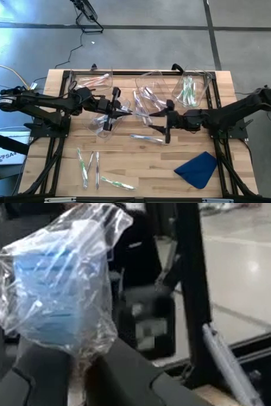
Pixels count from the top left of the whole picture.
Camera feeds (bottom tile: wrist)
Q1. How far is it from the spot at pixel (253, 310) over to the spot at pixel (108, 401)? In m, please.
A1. Approx. 3.244 metres

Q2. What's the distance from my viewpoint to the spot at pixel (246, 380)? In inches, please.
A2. Approx. 26.2 inches

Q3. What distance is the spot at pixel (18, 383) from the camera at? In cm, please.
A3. Approx. 6.8 centimetres

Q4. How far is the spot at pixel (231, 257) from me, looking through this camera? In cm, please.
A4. Approx. 471.5 centimetres

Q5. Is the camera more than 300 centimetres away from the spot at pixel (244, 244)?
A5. Yes

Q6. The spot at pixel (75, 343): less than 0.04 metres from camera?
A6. No

